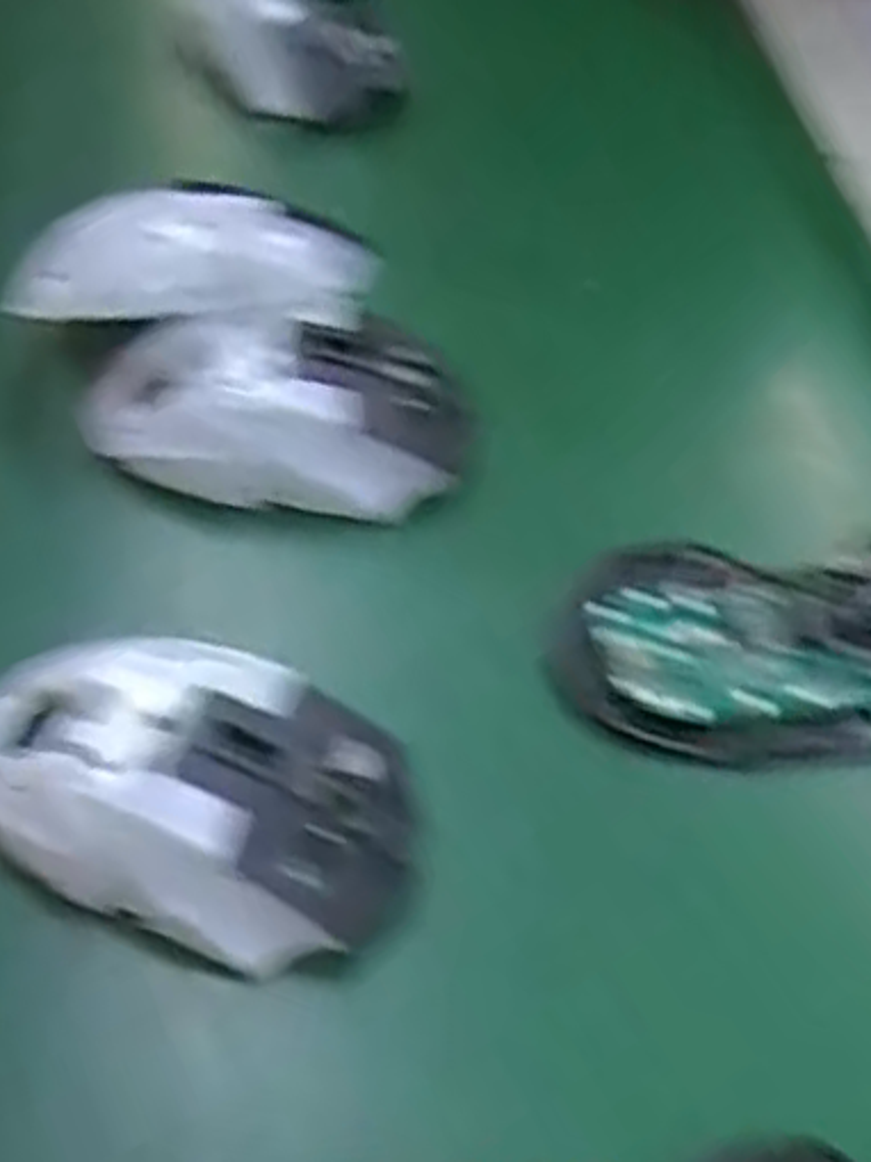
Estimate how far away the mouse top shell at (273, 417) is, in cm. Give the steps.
Edges: (81, 400), (469, 442)
Physical span ≈ 11.6 cm
Apparent span = sqrt((469 - 81)^2 + (442 - 400)^2) = 390 px
Focal length ≈ 1320 px
Distance from the camera = focal length * physical span / apparent span = 1320 * 11.6 / 390 = 39.3 cm
